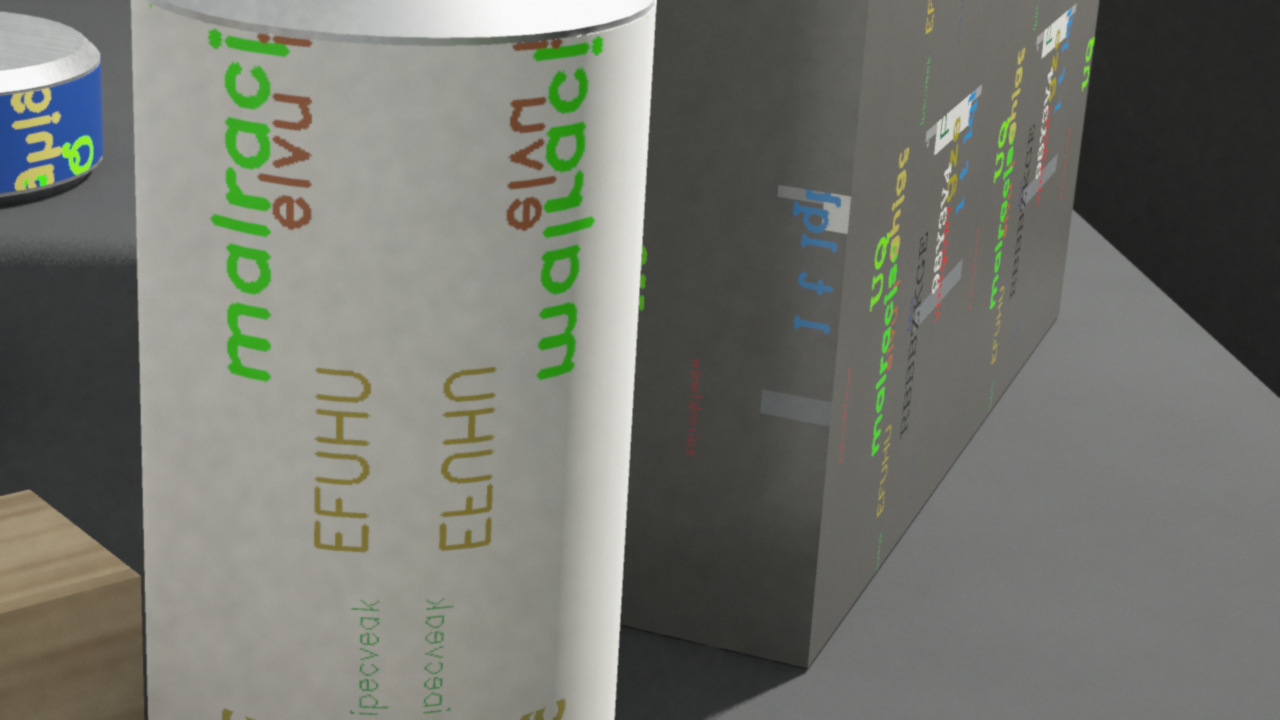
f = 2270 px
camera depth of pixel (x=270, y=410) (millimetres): 276
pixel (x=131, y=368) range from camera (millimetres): 478
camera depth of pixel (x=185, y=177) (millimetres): 273
